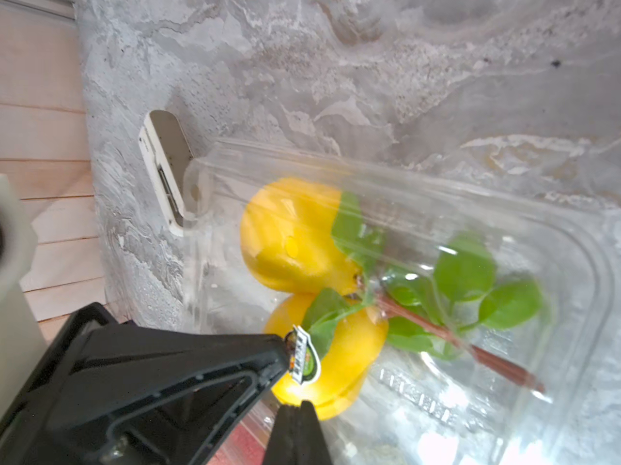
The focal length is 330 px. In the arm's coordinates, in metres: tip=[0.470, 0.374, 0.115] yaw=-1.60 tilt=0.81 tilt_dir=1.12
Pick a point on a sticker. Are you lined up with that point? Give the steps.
Sticker: pixel (303, 360)
Going straight down, the gripper lands at: (417, 333)
Error right in the picture: about -0.020 m
Error up in the picture: about 0.002 m
Picture right, in the arm's axes = (cos(yaw), sin(yaw)) = (cos(-1.60), sin(-1.60)) = (-0.029, -1.000)
Picture up, in the arm's axes = (-sin(yaw), cos(yaw)) = (1.000, -0.029)
Move = error right * picture right + error up * picture up = -0.020 * (-0.029, -1.000) + 0.002 * (1.000, -0.029) = (0.003, 0.020) m
Target = tip + move = (0.470, 0.374) + (0.003, 0.020) = (0.473, 0.394) m
Length of the move = sqrt(0.003^2 + 0.020^2) = 0.02022 m
Lined up (within 0.02 m)? 0.02022 >= 0.02, so no
